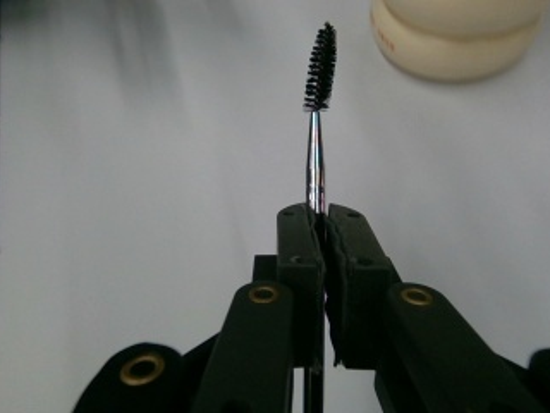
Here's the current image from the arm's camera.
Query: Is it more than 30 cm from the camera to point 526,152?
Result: no
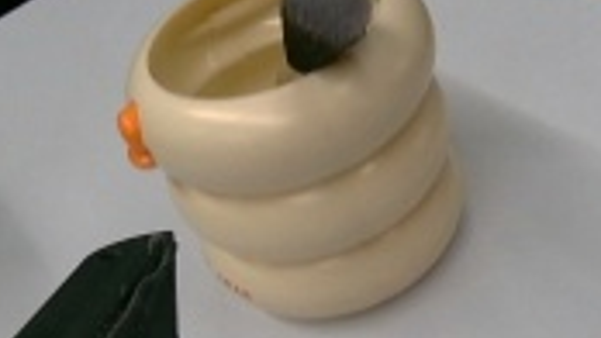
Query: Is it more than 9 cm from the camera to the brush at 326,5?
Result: yes
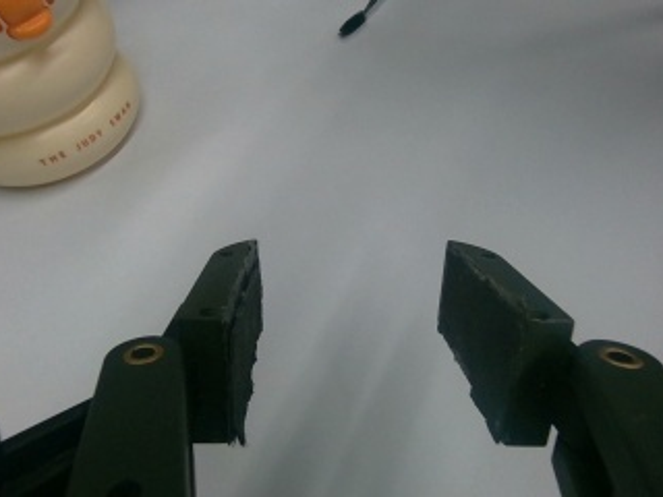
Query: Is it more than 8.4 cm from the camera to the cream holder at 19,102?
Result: yes
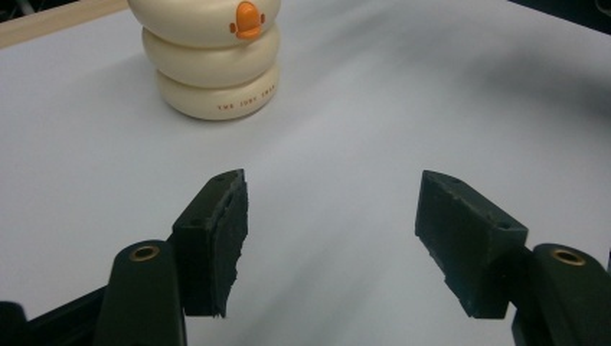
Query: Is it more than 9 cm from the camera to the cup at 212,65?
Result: yes
